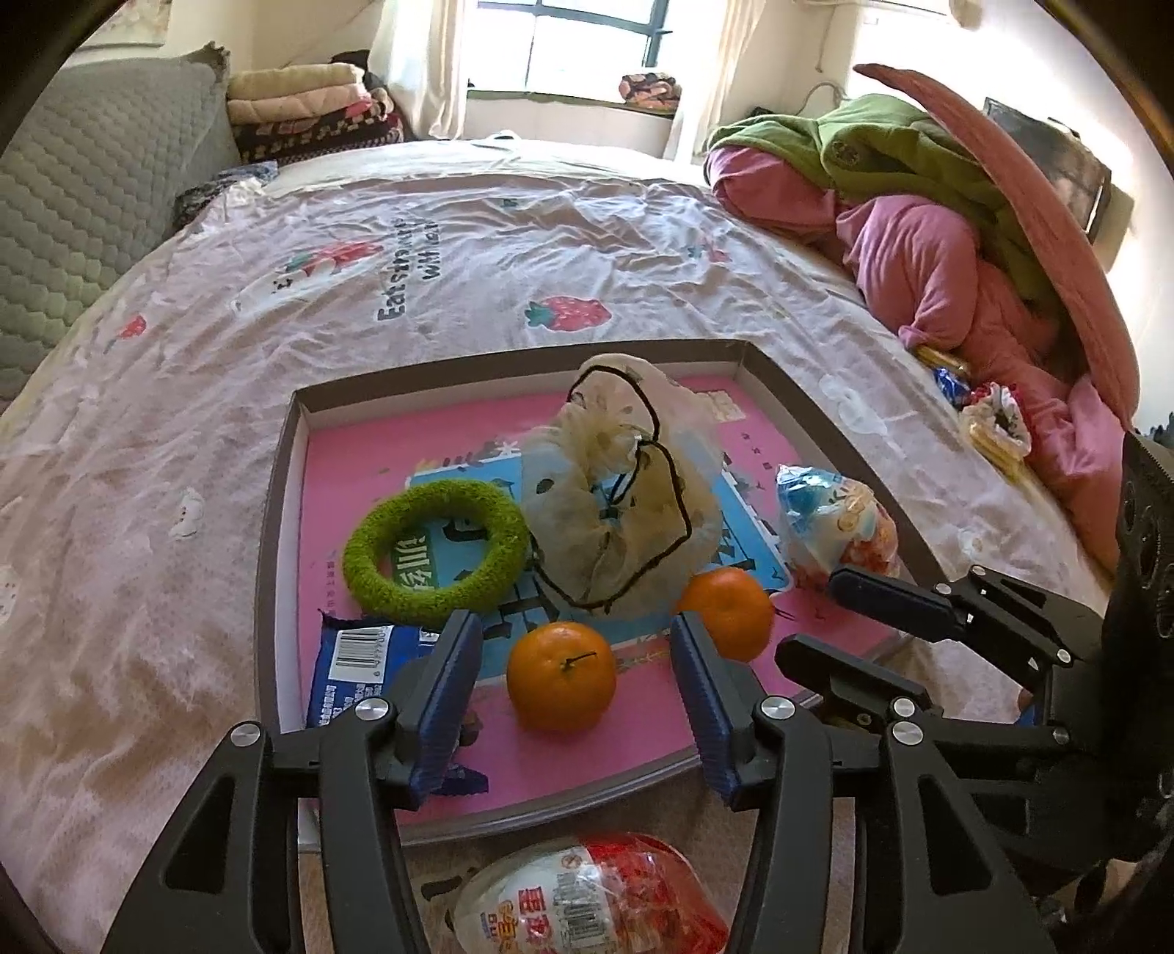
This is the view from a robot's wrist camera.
**Question:** Does the width of the tangerine exceed 1.6 cm? True or false?
**Answer:** true

**Question:** Compare the bed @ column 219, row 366 with the tangerine: which one is closer to the camera? Tell me briefly.
**Answer:** Looks like the tangerine.

**Question:** Camera-to-shallow box lid range? A rough figure will do. Answer in a sentence.
**Answer:** It's 18 cm away.

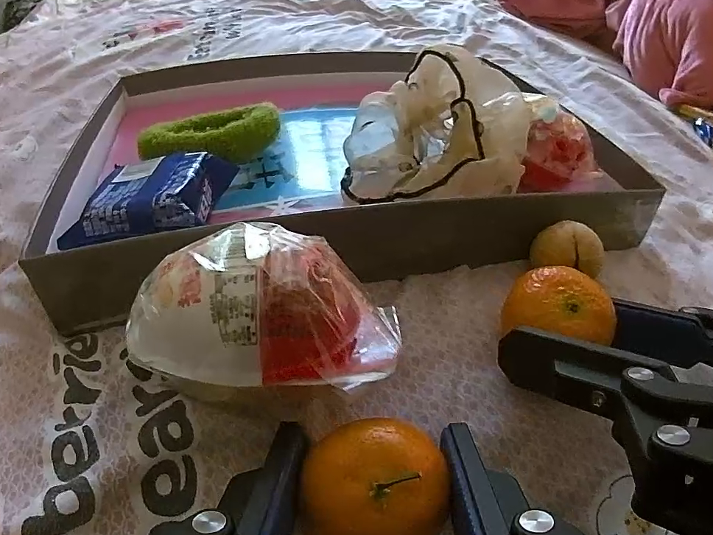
**Question:** Does the width of the plastic-wrapped red-and-white snack exceed 3 cm? True or false?
**Answer:** true

**Question:** Camera-to-plastic-wrapped red-and-white snack range? A rough figure will do. Answer in a sentence.
**Answer:** It's 11 cm away.

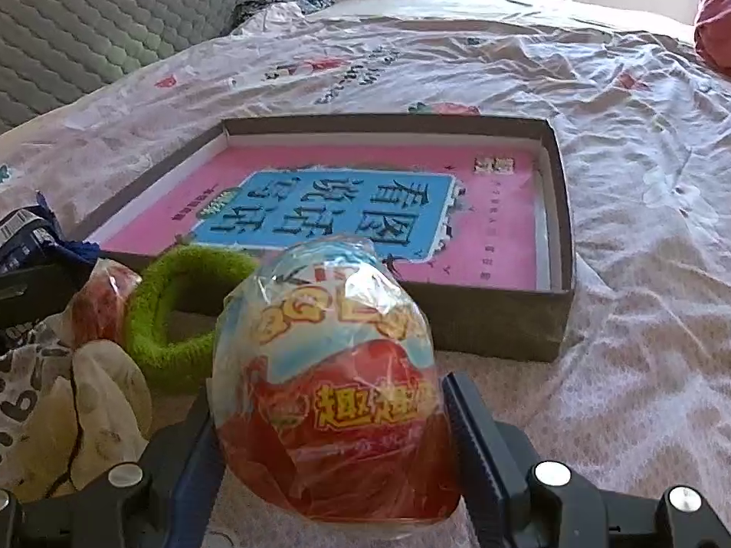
**Question:** Does the width of the wrapped toy egg exceed 7.2 cm? True or false?
**Answer:** false

**Question:** Camera-to-wrapped toy egg range? A rough figure will do. Answer in a sentence.
**Answer:** It's 8 cm away.

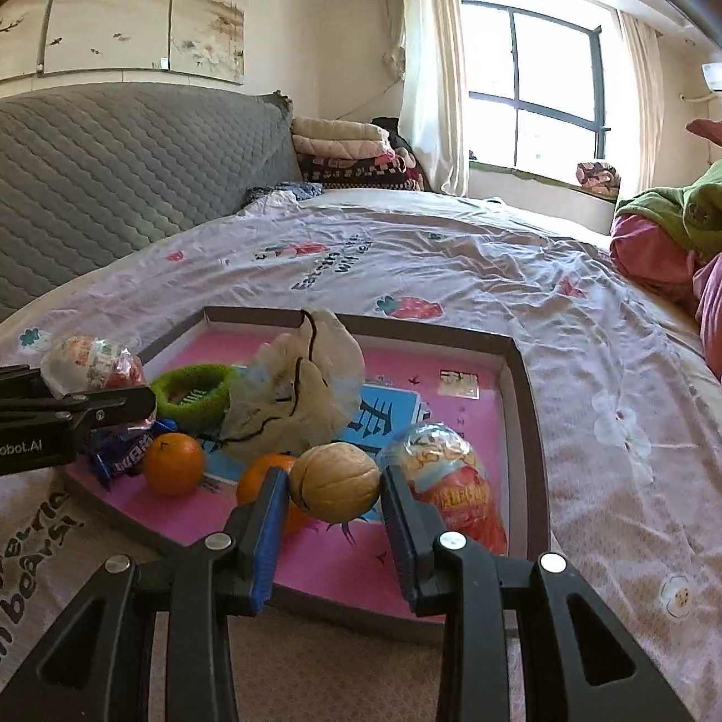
**Question:** Does the width of the white drawstring bag exceed 4.6 cm? True or false?
**Answer:** true

**Question:** Camera-to-white drawstring bag range? A rough figure will do. Answer in a sentence.
**Answer:** It's 18 cm away.

